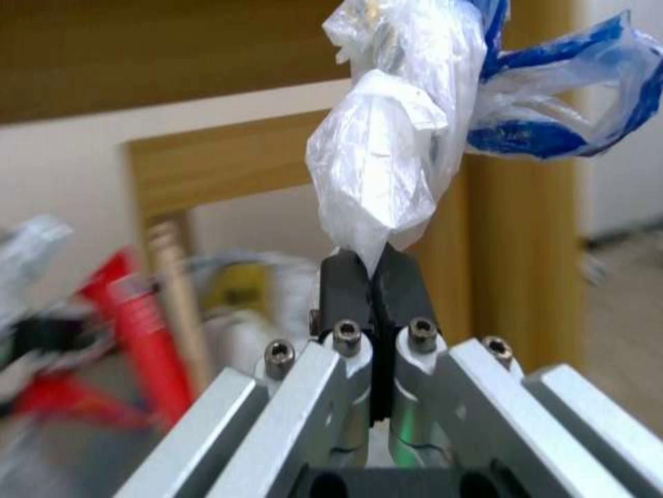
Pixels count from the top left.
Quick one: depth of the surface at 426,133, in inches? 5.0 in or so.
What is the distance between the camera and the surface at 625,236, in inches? The camera is 54.2 in from the surface at 625,236.
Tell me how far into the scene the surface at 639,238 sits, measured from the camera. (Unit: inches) The surface at 639,238 sits about 54.9 in away.
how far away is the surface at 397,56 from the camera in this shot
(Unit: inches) That's 5.5 in.
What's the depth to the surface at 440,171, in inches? 5.2 in or so.
